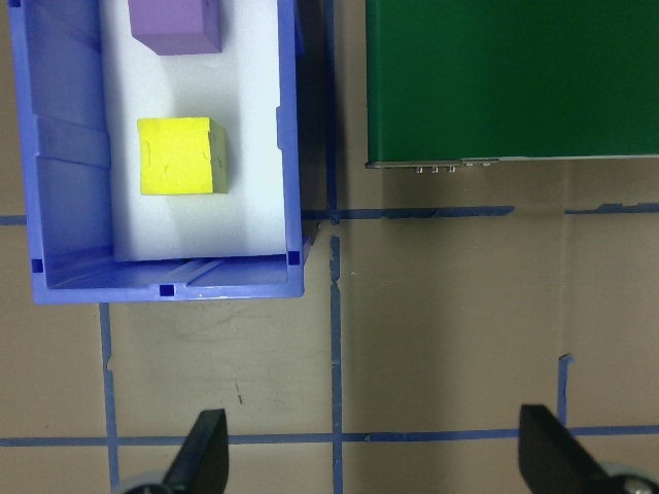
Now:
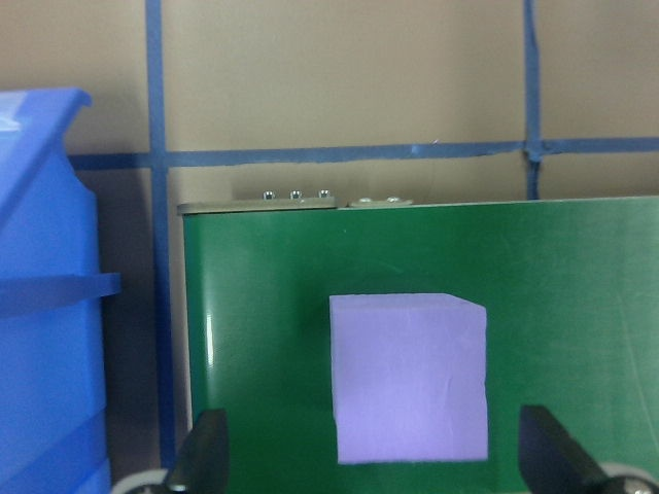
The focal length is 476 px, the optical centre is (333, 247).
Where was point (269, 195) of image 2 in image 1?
out of view
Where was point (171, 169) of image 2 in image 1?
out of view
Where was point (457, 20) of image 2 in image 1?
out of view
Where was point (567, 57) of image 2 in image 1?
out of view
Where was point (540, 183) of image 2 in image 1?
out of view
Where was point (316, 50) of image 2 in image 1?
out of view
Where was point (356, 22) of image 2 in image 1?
out of view
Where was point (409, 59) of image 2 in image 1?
out of view
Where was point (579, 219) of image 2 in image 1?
out of view
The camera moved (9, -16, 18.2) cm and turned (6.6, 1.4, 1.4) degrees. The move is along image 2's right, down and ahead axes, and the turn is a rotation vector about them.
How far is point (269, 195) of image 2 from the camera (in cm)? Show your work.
In image 1: out of view, so can't triangulate
Estimated depth ~ 30.5 cm
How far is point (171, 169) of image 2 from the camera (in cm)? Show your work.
In image 1: out of view, so can't triangulate
Estimated depth ~ 30.6 cm
